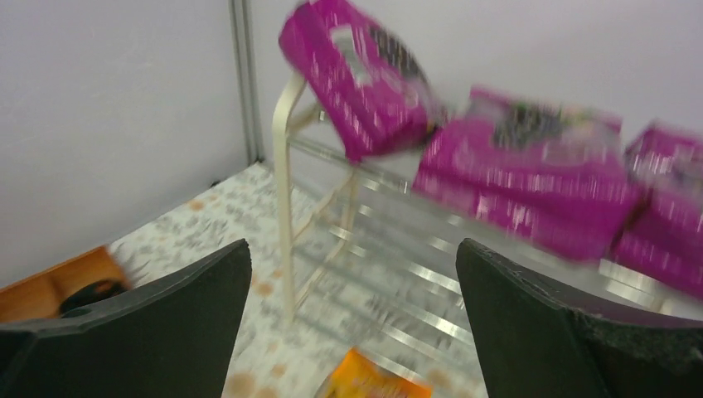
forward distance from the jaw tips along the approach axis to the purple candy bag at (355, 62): 7 inches
